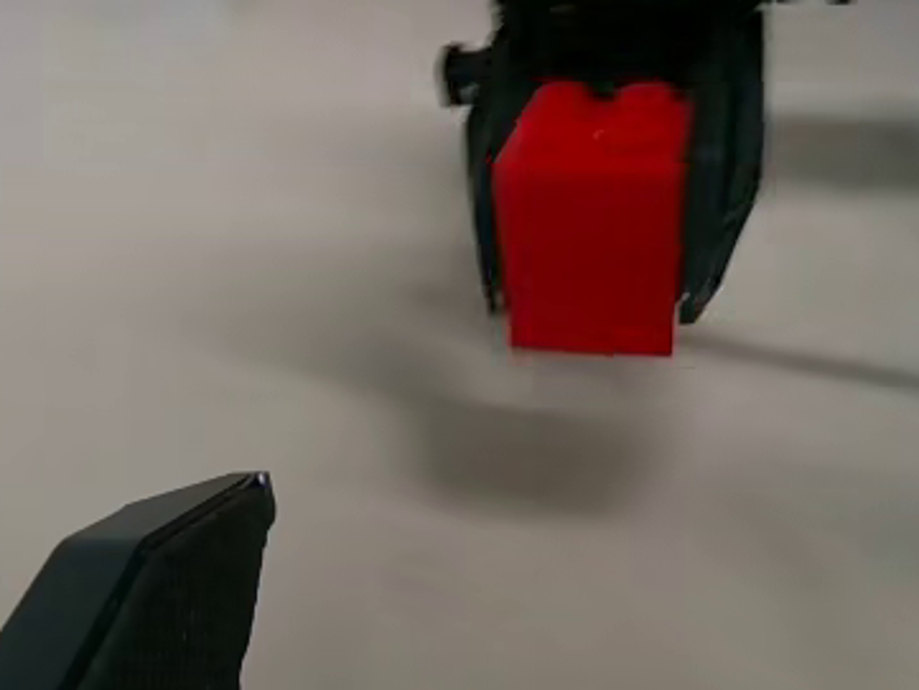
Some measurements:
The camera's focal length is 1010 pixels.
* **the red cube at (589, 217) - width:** 34 millimetres
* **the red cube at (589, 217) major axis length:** 51 millimetres
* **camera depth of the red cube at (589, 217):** 184 millimetres
